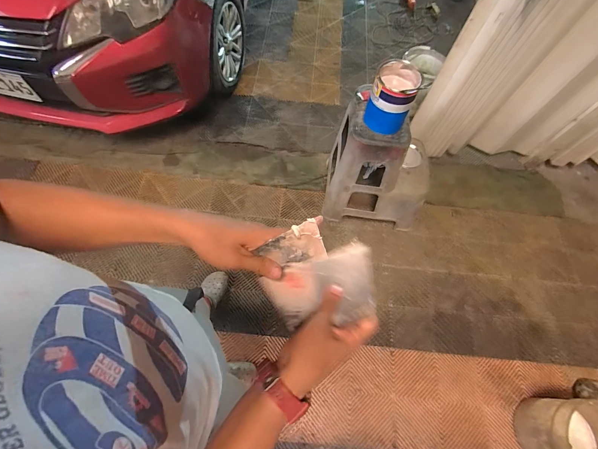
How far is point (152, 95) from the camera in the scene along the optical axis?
1436mm

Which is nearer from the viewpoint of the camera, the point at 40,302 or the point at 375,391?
the point at 40,302

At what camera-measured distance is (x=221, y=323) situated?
1377 millimetres

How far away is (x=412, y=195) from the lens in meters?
1.439

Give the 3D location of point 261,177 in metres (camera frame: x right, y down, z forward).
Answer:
(-0.219, -0.275, 1.728)

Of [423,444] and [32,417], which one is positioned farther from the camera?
[423,444]

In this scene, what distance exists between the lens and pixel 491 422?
1.293 m

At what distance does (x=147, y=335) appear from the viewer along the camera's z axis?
339 mm

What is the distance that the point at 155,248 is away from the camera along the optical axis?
149.4 cm

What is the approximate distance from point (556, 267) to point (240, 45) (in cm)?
230.0

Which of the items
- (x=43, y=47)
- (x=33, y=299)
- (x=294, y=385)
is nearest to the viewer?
(x=33, y=299)

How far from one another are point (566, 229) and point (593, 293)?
0.375m

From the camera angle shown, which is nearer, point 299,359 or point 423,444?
point 299,359

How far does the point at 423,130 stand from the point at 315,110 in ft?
2.393

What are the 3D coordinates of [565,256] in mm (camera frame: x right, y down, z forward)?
(1487, 176, 1623)

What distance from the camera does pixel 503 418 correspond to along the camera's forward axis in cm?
129.9

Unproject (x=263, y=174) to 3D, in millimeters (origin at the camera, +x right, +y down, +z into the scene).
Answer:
(-215, -307, 1784)

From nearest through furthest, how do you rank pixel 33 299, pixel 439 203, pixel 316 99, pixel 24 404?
pixel 24 404
pixel 33 299
pixel 439 203
pixel 316 99

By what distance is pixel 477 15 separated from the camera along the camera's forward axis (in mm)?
1127

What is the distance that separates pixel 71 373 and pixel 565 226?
2.287m

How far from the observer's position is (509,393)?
1.330m

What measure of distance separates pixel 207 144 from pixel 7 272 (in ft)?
5.476

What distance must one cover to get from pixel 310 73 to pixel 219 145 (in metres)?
0.912
